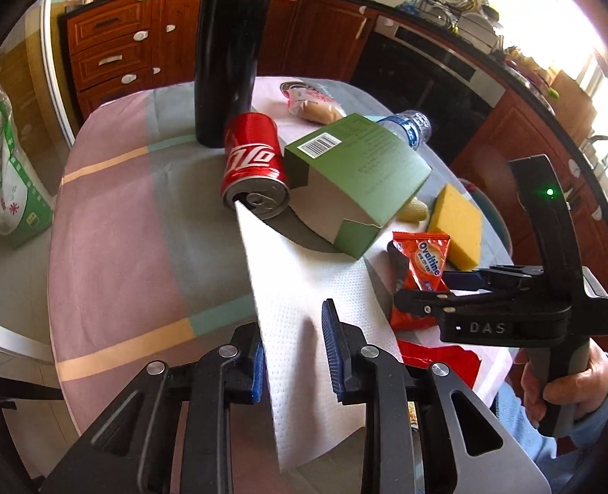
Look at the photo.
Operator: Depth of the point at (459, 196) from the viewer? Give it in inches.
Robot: I'd say 10.8 inches.
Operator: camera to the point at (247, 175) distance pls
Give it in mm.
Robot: It's 161 millimeters away.
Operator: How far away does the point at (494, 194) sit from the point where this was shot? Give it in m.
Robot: It's roughly 0.593 meters from the lens.
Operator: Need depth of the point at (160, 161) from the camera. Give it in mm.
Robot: 211 millimeters, roughly.
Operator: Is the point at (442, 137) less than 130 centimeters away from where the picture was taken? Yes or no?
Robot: yes
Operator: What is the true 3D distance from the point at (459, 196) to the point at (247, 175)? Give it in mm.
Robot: roughly 281 millimeters
